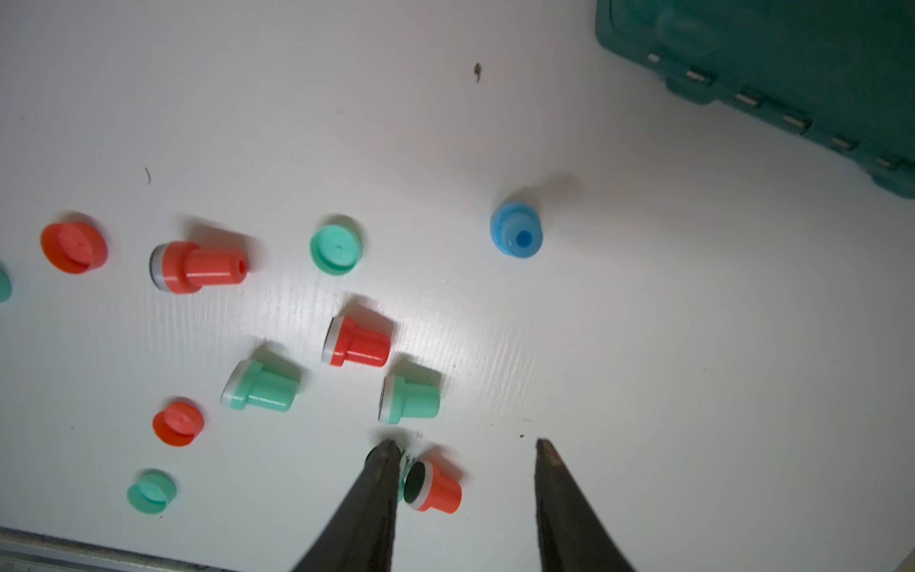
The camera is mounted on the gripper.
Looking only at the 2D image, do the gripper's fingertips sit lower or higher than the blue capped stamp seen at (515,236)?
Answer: lower
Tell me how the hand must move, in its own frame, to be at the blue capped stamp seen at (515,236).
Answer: right by 2.2 centimeters / up by 3.9 centimeters / forward by 7.8 centimeters
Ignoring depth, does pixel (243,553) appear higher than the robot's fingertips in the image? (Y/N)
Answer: N
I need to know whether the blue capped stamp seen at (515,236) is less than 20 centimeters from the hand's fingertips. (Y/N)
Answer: Y
